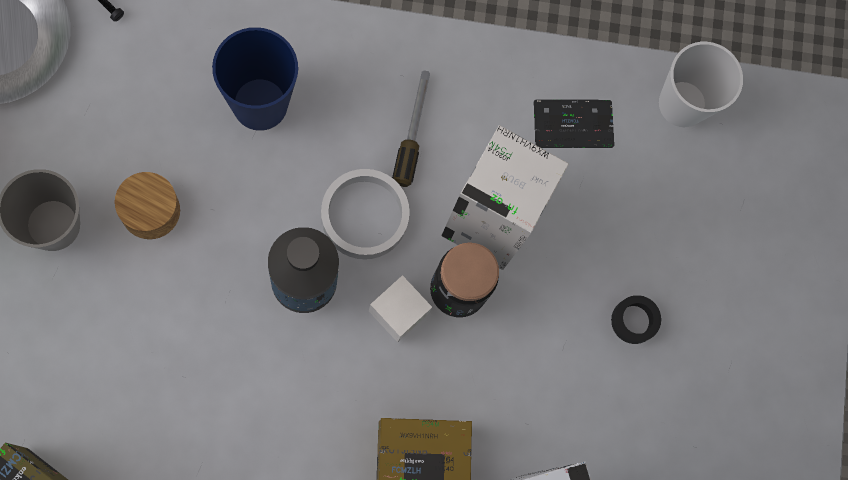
1. In terms of distance to the camera, which is greater: the surface at (758, 57) or the jar at pixel (464, 279)?
the surface at (758, 57)
2. what is distance of the cup at pixel (40, 210) to the camera
No need to be exact.
about 1.3 metres
3. How far from the camera would you say the surface at (542, 270) is? No need to be exact.
about 1.4 metres
4. I'd like the distance from the camera to the cube at pixel (399, 308). No need to be exact.
about 1.3 metres
